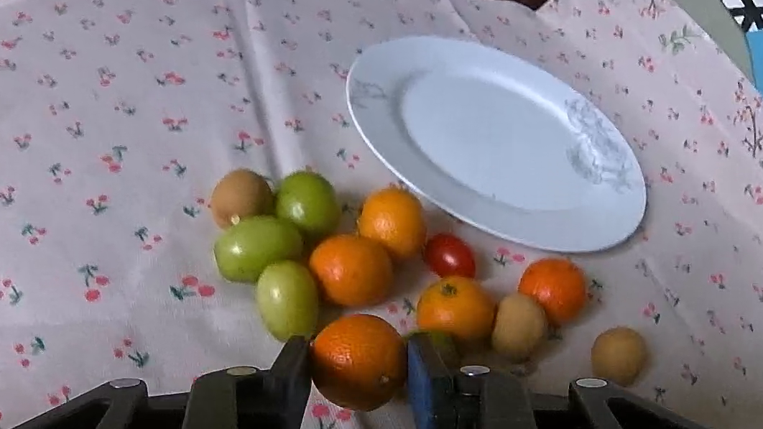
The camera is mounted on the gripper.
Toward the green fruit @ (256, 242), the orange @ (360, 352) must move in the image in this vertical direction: up.
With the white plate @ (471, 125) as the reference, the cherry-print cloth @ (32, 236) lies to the left in the picture.
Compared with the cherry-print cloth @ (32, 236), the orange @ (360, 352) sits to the right in the photo.
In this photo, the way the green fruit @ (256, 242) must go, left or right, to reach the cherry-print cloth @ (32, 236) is left.
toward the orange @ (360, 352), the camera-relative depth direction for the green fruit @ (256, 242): closer
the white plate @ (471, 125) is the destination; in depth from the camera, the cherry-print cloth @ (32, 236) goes farther
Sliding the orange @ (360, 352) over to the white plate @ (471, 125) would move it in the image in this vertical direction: up.
